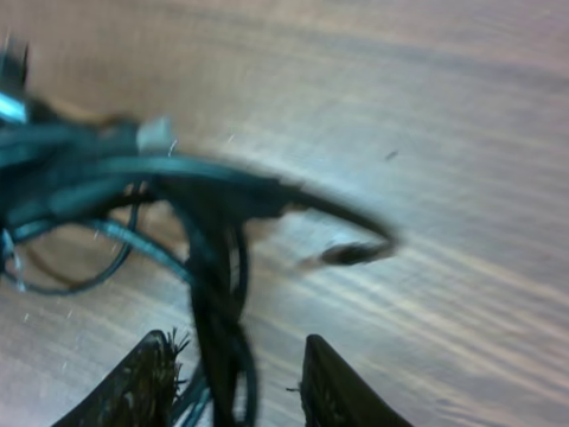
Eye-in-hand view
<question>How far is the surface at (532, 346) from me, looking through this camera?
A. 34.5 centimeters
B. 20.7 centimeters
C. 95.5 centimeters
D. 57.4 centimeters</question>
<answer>B. 20.7 centimeters</answer>
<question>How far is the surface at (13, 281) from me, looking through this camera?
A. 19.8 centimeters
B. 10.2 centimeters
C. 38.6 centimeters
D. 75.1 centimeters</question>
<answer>A. 19.8 centimeters</answer>
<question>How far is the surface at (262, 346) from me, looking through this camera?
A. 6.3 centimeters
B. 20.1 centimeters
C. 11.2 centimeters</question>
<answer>B. 20.1 centimeters</answer>
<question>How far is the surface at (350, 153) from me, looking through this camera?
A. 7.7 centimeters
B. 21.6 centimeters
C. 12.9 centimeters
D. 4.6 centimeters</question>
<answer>B. 21.6 centimeters</answer>
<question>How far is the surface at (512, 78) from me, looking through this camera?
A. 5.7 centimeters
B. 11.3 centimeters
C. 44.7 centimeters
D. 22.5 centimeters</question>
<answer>D. 22.5 centimeters</answer>
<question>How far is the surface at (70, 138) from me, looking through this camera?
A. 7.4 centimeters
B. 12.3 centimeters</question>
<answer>A. 7.4 centimeters</answer>
